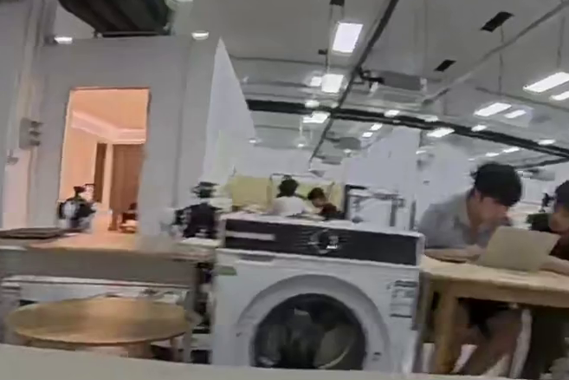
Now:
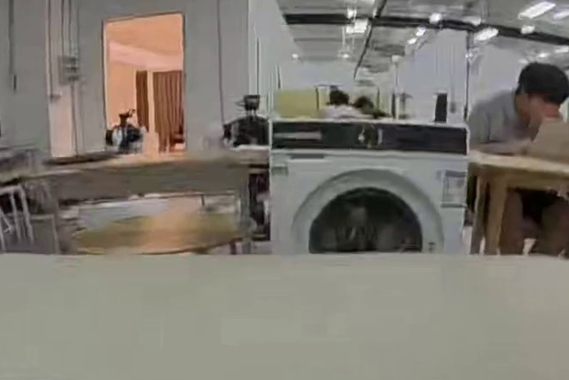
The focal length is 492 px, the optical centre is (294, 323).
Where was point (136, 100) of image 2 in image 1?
[93, 172]
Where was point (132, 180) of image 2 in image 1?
[78, 261]
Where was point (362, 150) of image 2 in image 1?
[313, 255]
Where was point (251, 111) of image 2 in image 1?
[205, 198]
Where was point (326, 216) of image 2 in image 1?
[270, 318]
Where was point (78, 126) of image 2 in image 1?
[32, 193]
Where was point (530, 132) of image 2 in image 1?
[480, 237]
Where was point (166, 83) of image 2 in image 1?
[125, 158]
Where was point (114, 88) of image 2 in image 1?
[73, 158]
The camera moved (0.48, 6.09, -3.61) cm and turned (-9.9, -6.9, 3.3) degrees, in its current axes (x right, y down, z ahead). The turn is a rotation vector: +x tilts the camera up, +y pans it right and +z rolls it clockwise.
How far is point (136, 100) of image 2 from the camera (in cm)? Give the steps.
Same point in image 1: (93, 172)
Lens distortion: too large to triangulate
Estimated depth: about 611.4 cm
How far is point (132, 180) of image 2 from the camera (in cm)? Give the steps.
Same point in image 1: (78, 261)
Lens distortion: too large to triangulate
Estimated depth: about 151.3 cm
